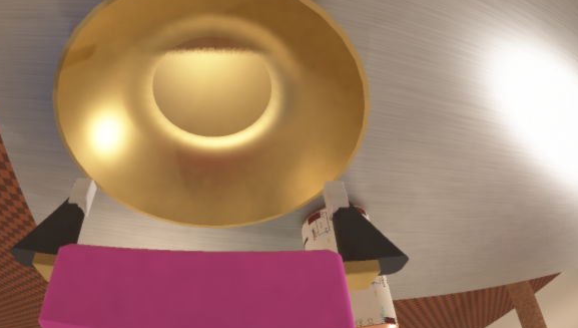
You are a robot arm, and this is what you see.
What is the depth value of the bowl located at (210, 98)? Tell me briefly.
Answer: The depth at the bowl located at (210, 98) is 21.5cm.
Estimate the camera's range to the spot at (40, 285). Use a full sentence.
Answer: Looking through the camera, the spot at (40, 285) is about 201.7cm away.
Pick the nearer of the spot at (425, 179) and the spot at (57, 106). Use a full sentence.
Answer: Of the spot at (425, 179) and the spot at (57, 106), the one in front from the camera's view is the spot at (57, 106).
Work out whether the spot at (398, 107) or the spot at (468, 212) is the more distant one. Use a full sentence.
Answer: In this photo, of the spot at (398, 107) and the spot at (468, 212), the more distant one is the spot at (468, 212).
